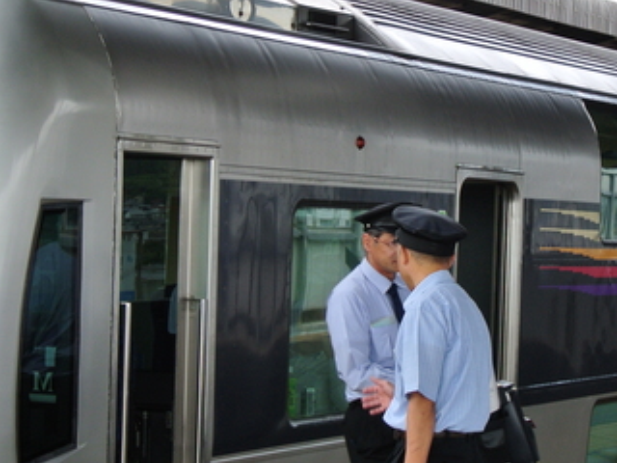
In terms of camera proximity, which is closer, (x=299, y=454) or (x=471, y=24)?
(x=299, y=454)

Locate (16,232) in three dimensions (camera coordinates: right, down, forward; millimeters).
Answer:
(-911, 5, 5033)

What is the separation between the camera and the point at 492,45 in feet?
28.7

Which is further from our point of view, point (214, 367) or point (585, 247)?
point (585, 247)

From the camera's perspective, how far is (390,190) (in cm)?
695

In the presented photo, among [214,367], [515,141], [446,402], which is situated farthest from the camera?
[515,141]

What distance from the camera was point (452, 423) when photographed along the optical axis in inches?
196

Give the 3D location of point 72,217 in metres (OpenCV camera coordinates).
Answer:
(-0.78, -0.05, 5.29)

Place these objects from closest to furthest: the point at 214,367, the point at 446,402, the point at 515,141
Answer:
the point at 446,402 → the point at 214,367 → the point at 515,141

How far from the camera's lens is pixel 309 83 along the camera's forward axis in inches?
258

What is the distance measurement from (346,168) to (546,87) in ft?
7.69

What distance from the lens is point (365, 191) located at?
6.79m

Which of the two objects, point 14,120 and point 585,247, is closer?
point 14,120

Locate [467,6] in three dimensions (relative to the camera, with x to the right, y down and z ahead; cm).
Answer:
(184, -259, 1864)

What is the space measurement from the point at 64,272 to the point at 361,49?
2312 mm

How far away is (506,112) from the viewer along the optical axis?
8021mm

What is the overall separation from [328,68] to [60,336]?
200cm

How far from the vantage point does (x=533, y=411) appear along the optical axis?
811cm

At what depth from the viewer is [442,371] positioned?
4983mm

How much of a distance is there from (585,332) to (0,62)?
443 centimetres

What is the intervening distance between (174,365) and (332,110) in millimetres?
1348

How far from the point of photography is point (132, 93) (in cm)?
557

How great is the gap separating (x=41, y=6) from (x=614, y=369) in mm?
4747
